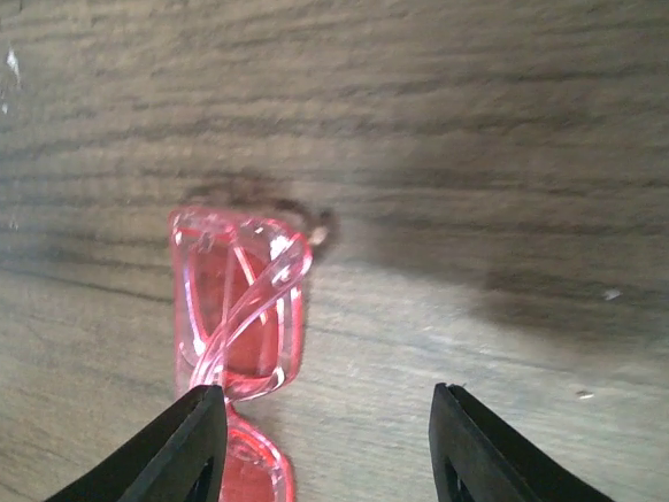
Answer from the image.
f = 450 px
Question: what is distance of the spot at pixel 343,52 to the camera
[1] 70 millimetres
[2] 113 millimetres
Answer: [2]

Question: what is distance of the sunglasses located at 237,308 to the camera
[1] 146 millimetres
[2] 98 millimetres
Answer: [1]

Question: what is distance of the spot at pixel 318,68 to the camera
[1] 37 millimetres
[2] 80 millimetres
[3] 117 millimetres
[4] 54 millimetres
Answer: [3]

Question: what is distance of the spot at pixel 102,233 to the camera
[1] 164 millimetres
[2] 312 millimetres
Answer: [1]

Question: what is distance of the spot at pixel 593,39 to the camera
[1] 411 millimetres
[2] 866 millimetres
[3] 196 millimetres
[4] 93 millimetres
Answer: [4]

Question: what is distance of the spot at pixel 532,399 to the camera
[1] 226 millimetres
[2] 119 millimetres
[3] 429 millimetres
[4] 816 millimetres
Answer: [2]

